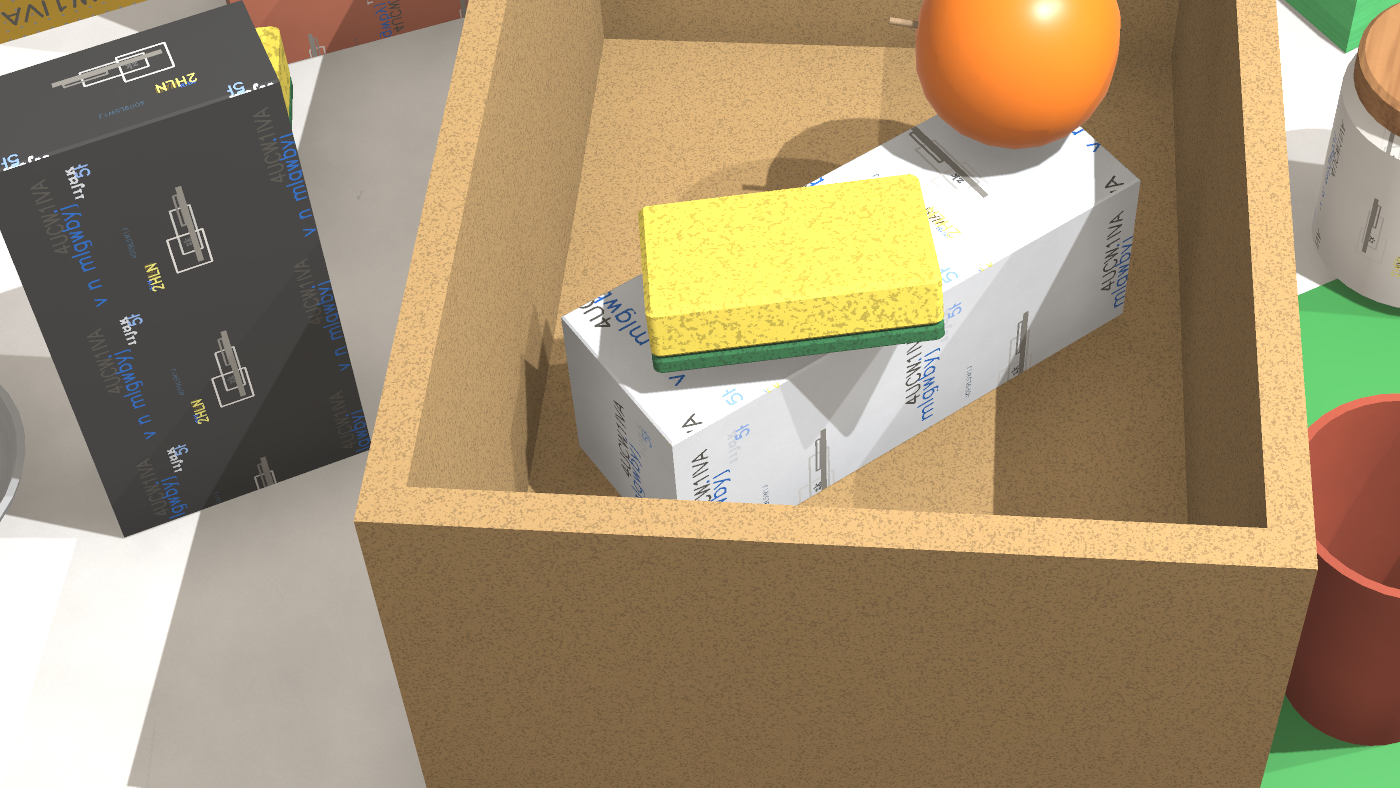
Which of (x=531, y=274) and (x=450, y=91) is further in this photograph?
(x=531, y=274)

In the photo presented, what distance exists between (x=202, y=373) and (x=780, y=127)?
0.898 feet

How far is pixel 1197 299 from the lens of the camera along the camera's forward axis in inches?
33.97

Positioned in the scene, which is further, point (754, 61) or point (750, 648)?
point (754, 61)

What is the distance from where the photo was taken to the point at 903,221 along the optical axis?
31.95 inches

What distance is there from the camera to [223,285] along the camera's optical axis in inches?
31.93

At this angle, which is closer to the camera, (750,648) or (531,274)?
(750,648)

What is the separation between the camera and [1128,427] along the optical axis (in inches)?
35.03

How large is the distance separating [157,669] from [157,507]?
0.06m

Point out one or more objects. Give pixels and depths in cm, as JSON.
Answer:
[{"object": "sponge", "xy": [789, 273], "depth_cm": 79.6}]

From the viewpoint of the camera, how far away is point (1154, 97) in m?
0.99

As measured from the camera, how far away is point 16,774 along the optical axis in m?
0.83

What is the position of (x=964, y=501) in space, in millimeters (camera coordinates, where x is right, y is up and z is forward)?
(94, -38, 873)

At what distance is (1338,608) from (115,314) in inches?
15.71

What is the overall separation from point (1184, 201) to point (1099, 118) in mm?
76

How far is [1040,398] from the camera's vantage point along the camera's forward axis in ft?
2.95

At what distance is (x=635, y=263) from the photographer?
95.0cm

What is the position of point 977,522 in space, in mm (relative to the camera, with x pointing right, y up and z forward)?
(75, -35, 664)
